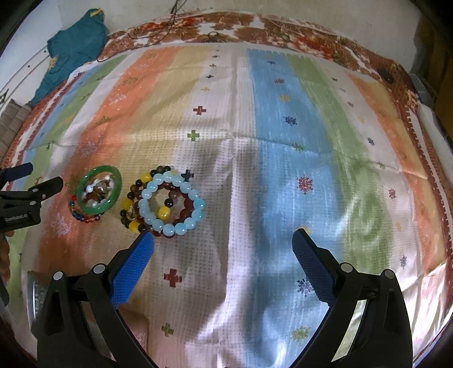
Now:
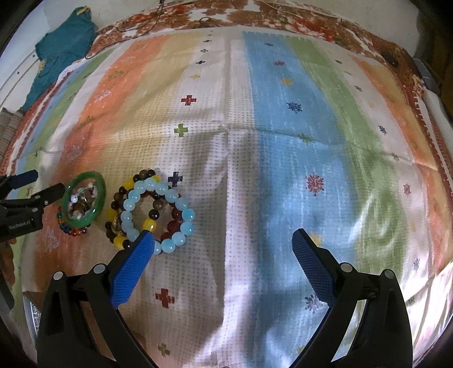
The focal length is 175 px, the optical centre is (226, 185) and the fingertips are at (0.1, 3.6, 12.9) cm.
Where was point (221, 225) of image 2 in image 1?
[225, 214]
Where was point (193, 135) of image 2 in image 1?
[204, 140]
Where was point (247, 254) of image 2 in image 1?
[246, 240]
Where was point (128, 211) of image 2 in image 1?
[146, 199]
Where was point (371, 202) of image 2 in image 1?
[356, 202]
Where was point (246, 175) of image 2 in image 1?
[247, 174]
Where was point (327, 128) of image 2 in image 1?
[318, 139]
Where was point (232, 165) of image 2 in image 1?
[236, 166]
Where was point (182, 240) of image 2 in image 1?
[193, 224]
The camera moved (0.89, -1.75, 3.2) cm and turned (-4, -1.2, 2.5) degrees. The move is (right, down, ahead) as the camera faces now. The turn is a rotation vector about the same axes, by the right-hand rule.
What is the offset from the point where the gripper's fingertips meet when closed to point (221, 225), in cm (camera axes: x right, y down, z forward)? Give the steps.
In image 1: (225, 214)
Lens distortion: small
Corrected for the turn = (225, 214) rotated by (4, 1.2, -2.5) degrees = (230, 202)
Disparity in y = 202 - 225 = -23 px
Pixels from centre = 202 - 185 = 17 px
Depth = (focal length * move down - pixels from centre * move ahead) / disparity = (175 * (-1.75) - 17 * 3.2) / (-23) = (-306.25 - 54.4) / (-23) = -360.65 / (-23) = 15.7 cm
Right of the camera = (x - centre x) * depth / focal length = (221 - 226) * 15.7 / 175 = -0.4 cm
Down from the camera = (y - centre y) * depth / focal length = (225 - 185) * 15.7 / 175 = 3.6 cm
Offset = (right, down, depth) - fingertips = (-0.4, 3.6, 15.7) - (0.1, 3.6, 12.9) = (-0.5, 0.0, 2.8) cm
Between the fingers? no
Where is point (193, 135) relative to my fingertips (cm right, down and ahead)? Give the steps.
In image 1: (204, 140)
Lens distortion: small
Corrected for the turn = (204, 140) rotated by (4, 1.2, -2.5) degrees = (205, 128)
Disparity in x = 205 - 193 = 12 px
Pixels from centre = 205 - 226 = -21 px
Depth = (focal length * move right - pixels from centre * move ahead) / disparity = (175 * 0.89 - (-21) * 3.2) / 12 = (155.75 - (-67.2)) / 12 = 222.95 / 12 = 18.6 cm
Right of the camera ≈ -3.6 cm
Down from the camera ≈ -5.6 cm
Offset = (right, down, depth) - fingertips = (-3.6, -5.6, 18.6) - (0.1, 3.6, 12.9) = (-3.7, -9.2, 5.7) cm
Between the fingers? no
